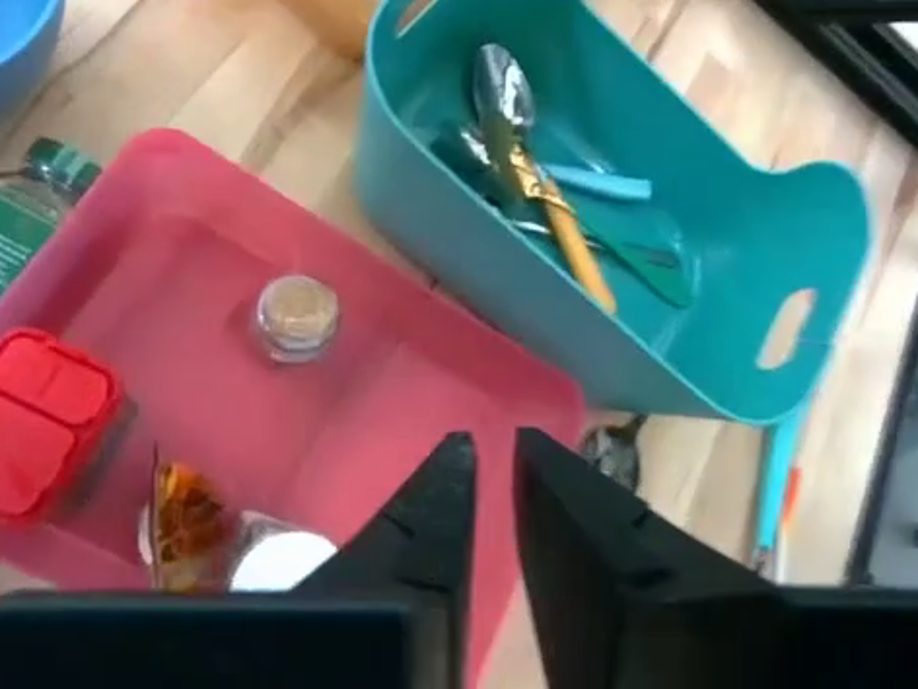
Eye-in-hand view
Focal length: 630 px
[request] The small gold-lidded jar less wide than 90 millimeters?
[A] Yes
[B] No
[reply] [A] Yes
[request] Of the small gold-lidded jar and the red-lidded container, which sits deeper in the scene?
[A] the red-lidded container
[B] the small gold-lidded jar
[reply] [B] the small gold-lidded jar
